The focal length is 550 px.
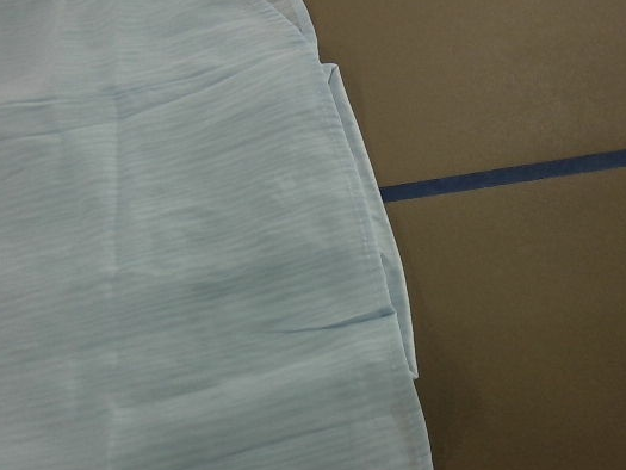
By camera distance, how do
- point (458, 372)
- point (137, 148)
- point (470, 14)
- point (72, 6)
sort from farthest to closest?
point (72, 6), point (137, 148), point (470, 14), point (458, 372)

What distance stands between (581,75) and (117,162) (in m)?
0.29

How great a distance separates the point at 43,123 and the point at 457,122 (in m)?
0.28

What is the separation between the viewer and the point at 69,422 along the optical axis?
0.994ft

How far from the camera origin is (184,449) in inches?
11.12

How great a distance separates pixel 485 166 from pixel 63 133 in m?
0.28

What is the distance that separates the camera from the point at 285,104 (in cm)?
35.1

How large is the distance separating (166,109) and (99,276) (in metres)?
0.12

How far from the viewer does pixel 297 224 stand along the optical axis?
12.37 inches

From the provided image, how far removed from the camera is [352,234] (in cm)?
30.3

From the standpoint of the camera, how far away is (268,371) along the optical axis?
0.937ft

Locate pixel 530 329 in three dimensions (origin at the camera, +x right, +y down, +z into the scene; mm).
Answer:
(106, 46, 265)

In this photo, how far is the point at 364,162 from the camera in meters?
0.32

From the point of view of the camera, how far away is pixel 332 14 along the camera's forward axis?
371mm

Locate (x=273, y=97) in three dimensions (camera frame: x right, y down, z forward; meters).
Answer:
(-0.025, -0.089, 0.356)

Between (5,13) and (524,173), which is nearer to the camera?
(524,173)

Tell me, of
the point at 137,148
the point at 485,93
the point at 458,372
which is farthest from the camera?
the point at 137,148

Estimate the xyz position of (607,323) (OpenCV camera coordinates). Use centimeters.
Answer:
(14.0, 4.2, 25.7)

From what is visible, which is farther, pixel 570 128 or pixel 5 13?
pixel 5 13

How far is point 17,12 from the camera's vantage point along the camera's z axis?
0.45 m

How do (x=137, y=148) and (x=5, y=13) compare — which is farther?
(x=5, y=13)

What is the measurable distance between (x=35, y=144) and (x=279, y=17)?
18.8 centimetres

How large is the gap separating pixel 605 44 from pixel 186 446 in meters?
0.32
